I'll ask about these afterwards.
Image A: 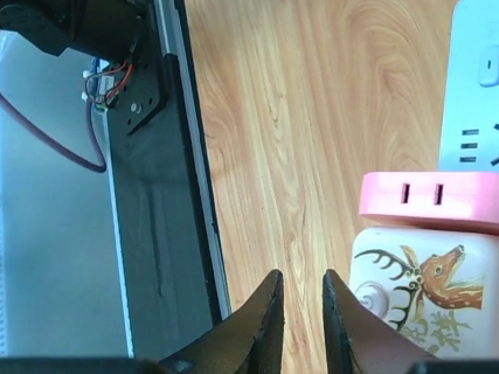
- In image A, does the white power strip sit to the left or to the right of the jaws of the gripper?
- right
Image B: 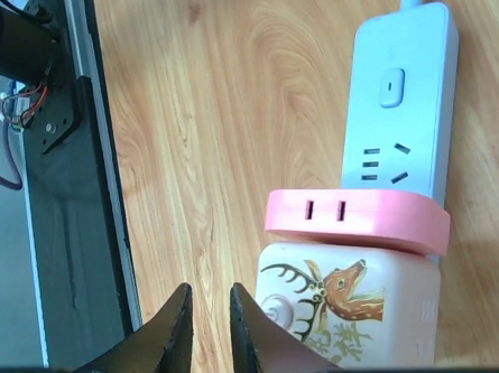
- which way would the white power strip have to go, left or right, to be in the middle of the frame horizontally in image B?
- left
